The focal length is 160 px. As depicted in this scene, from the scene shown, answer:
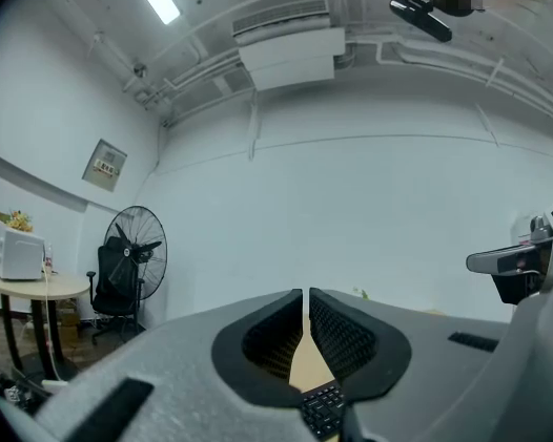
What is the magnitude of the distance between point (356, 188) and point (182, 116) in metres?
2.556

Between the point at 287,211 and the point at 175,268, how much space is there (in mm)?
1235

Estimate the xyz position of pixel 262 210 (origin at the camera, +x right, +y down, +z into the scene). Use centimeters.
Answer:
(-11.3, -8.2, 125.3)

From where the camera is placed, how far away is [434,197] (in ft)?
2.667

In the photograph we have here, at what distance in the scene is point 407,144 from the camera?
0.963m

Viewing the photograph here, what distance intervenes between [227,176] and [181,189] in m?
0.648

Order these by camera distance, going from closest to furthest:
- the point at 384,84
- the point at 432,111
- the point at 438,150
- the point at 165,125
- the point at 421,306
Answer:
the point at 421,306, the point at 438,150, the point at 432,111, the point at 384,84, the point at 165,125

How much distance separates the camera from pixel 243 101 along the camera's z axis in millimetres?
1737

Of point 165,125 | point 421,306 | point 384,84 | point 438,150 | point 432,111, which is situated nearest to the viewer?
point 421,306

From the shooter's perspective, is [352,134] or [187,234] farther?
[187,234]

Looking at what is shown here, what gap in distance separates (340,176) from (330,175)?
73 mm

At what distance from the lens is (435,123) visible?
0.889 metres

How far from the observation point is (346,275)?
3.064ft

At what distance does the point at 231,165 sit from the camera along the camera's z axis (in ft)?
4.905

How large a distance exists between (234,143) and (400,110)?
1725 mm

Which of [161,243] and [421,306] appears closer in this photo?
[421,306]

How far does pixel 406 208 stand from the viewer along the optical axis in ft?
2.897

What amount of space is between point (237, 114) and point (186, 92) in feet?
2.712

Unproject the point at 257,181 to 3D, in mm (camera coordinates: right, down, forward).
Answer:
(-171, -341, 1341)

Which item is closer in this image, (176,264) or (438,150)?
(438,150)

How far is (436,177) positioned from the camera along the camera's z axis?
0.827 m

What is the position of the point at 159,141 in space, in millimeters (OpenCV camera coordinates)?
(-1836, -1179, 2033)

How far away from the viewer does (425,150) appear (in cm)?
89.6
